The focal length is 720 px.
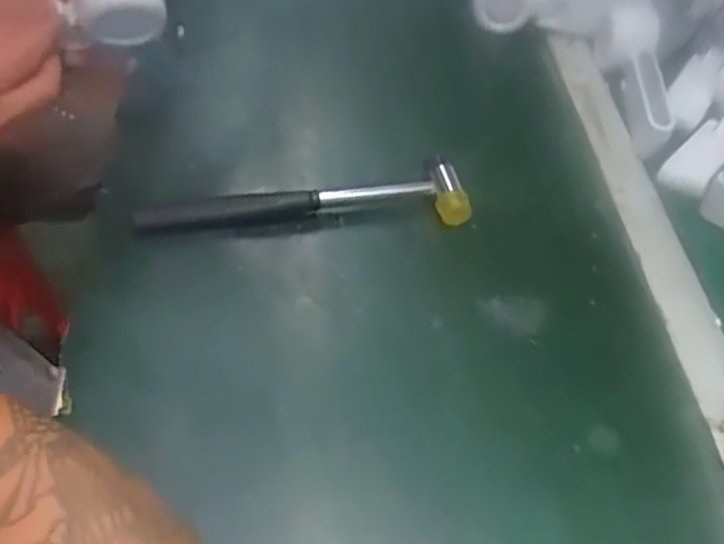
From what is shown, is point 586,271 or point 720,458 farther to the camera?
point 586,271

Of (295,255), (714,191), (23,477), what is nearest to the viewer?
(23,477)

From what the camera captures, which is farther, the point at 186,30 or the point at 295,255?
the point at 186,30

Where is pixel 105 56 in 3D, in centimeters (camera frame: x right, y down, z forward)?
(-17.1, -14.3, 47.7)

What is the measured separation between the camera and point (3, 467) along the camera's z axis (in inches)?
12.22

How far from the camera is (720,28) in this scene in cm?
66.0

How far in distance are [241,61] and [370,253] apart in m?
0.174

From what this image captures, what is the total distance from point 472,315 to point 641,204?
0.195 metres

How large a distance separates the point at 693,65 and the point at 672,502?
1.374 feet

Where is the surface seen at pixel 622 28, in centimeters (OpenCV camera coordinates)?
(23.3, -21.8, 64.3)

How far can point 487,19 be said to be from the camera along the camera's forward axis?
0.676 metres

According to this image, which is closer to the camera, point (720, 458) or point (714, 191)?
point (720, 458)

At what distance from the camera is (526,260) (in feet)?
1.693

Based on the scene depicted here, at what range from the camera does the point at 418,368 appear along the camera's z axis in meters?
0.463

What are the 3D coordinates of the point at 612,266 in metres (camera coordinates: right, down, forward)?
(0.178, -0.004, 0.512)

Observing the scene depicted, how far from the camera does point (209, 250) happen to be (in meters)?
0.498

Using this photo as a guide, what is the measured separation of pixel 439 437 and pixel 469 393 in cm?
3.5

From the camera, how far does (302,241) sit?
1.681 feet

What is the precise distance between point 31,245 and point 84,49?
0.199 m

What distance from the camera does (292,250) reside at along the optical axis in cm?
50.8

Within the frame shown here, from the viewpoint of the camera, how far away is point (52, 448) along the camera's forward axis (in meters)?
0.327

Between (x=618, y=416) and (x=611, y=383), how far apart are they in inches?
0.86

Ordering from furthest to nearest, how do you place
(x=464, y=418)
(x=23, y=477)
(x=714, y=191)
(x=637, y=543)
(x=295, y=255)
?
1. (x=714, y=191)
2. (x=295, y=255)
3. (x=464, y=418)
4. (x=637, y=543)
5. (x=23, y=477)
